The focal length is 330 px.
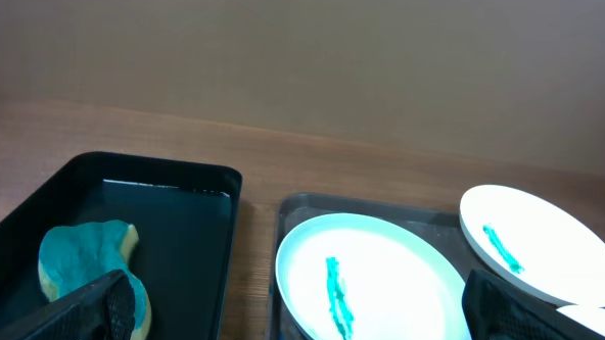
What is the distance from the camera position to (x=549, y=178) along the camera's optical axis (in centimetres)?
65.7

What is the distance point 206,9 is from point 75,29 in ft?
0.675

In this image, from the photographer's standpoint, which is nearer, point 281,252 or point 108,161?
point 281,252

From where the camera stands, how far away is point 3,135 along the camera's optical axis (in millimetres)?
442

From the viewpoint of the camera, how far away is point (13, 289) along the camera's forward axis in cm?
25.5

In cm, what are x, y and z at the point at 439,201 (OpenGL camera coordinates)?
(20.6, -4.8, -49.9)

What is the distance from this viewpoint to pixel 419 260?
14.06 inches

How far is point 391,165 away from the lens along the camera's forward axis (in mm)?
575

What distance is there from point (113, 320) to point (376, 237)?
1.063 feet

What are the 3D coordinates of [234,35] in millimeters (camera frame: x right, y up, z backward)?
(-108, 214, -523)

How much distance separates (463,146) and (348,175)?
0.291m

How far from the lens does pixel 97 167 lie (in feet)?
1.229

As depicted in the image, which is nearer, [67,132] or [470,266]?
[470,266]

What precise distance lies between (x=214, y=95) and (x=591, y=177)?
79.3cm

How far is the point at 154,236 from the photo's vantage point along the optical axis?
33.0cm

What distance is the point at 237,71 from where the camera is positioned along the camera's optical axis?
1.815 feet

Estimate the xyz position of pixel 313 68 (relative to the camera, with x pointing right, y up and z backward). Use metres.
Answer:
(0.018, 0.170, -0.559)

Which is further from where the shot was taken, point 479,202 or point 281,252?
point 479,202

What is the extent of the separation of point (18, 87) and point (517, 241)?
2.591ft

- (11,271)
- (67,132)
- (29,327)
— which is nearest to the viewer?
(29,327)

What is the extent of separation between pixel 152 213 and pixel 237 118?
0.281 meters

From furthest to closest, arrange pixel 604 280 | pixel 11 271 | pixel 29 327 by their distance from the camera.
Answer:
1. pixel 604 280
2. pixel 11 271
3. pixel 29 327

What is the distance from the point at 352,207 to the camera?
16.82 inches
